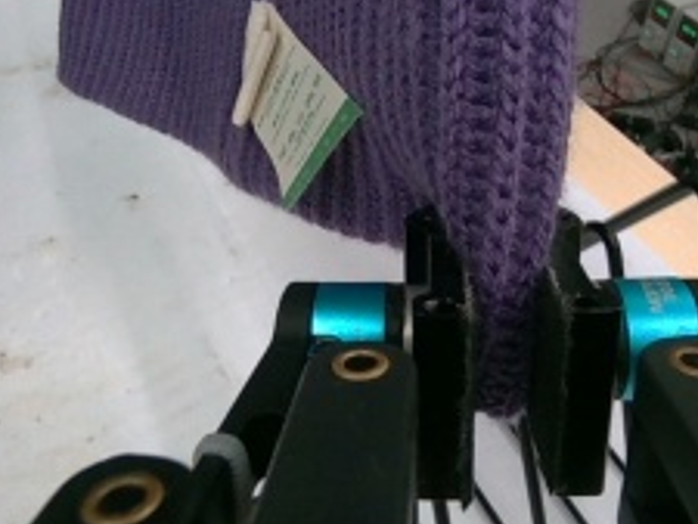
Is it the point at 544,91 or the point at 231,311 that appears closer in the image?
the point at 544,91

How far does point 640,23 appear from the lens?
176.6 centimetres

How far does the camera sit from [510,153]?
0.087 m

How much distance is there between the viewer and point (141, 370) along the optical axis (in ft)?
1.080

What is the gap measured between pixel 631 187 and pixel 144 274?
295mm

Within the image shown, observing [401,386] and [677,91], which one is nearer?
[401,386]

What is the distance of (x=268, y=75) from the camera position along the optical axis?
0.574ft

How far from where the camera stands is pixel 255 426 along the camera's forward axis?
7.5cm

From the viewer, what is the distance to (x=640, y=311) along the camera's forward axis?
81mm

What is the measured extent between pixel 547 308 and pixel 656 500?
26 millimetres

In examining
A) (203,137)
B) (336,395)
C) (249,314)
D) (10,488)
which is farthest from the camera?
(249,314)

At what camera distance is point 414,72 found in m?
0.108

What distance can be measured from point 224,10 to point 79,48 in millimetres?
63

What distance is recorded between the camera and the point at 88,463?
0.986 feet

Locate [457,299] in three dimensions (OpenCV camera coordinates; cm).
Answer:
(1.4, 0.5, 8.3)

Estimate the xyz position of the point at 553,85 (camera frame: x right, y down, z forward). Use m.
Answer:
(0.027, -0.023, 0.085)

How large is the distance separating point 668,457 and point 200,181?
14.87 inches

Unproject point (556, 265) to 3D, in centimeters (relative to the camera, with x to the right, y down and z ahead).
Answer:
(2.8, 0.0, 8.9)

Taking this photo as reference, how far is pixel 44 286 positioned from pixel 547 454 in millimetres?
329

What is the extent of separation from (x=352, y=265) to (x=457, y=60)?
0.285 m

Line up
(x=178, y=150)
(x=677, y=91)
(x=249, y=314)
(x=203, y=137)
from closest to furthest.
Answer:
(x=203, y=137)
(x=249, y=314)
(x=178, y=150)
(x=677, y=91)

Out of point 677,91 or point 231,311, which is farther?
point 677,91

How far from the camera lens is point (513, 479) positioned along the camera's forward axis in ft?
0.952
